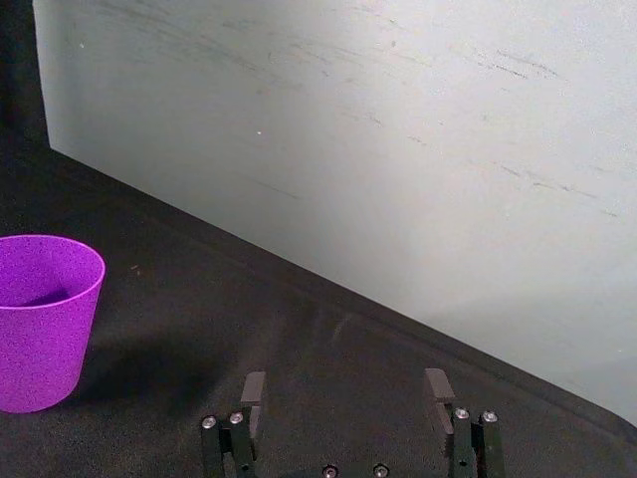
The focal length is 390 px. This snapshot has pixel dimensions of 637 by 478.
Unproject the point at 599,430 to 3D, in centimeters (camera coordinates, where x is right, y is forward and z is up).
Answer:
(24.8, 34.3, -16.9)

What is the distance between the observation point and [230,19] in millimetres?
663

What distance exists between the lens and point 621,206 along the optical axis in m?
0.575

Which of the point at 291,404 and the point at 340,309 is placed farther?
the point at 340,309

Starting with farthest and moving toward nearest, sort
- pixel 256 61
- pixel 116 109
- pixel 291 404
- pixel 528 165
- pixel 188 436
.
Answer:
pixel 116 109, pixel 256 61, pixel 528 165, pixel 291 404, pixel 188 436

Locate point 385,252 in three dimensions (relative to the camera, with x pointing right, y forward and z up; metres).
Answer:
(0.125, 0.727, -0.024)

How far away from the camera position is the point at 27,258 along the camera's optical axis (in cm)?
21.5

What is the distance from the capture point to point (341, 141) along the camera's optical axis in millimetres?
678

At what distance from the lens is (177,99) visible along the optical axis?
0.747m

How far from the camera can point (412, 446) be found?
0.946 feet

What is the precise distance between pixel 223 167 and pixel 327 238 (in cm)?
24.7

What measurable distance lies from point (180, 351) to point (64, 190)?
253 mm

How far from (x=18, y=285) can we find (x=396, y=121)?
55.8 centimetres

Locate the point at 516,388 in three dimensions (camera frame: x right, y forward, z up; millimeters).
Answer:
(185, 363, -139)

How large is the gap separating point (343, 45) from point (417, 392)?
529mm

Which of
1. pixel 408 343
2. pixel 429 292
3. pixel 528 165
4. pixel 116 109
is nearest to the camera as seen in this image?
pixel 408 343

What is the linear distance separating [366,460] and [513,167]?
50.5 cm

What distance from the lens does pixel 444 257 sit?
694mm

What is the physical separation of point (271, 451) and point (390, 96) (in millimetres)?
543

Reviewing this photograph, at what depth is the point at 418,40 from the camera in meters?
0.586

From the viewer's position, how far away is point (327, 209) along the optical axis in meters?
0.732

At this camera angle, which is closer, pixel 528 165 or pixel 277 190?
pixel 528 165

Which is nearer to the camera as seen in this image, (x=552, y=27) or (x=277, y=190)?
(x=552, y=27)
